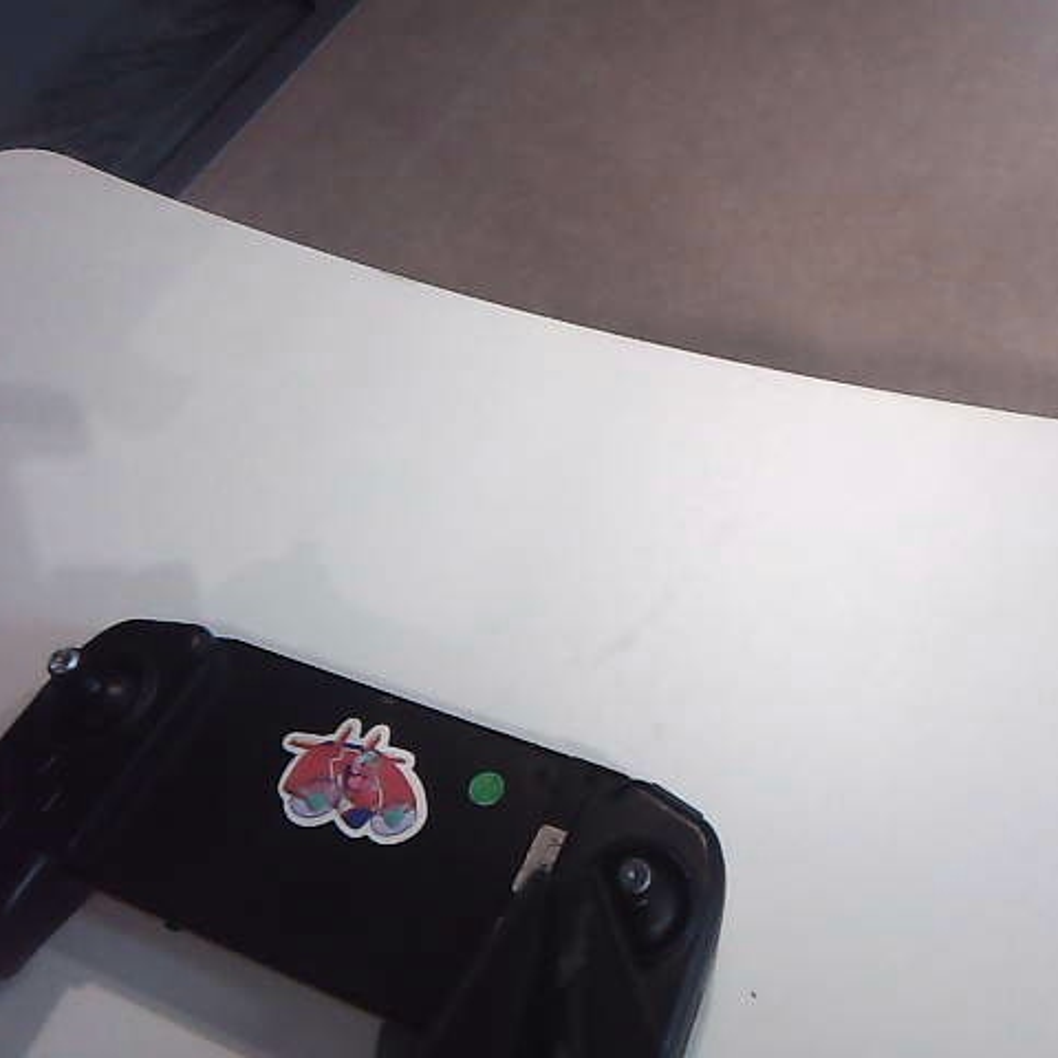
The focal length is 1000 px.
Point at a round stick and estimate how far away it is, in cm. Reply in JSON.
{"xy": [633, 882], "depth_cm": 24.3}
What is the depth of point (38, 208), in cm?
45.6
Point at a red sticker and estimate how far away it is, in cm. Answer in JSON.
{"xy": [353, 783], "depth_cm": 27.8}
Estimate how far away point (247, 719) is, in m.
0.289
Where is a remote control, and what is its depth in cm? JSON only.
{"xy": [320, 849], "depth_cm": 26.7}
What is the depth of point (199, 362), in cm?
40.4
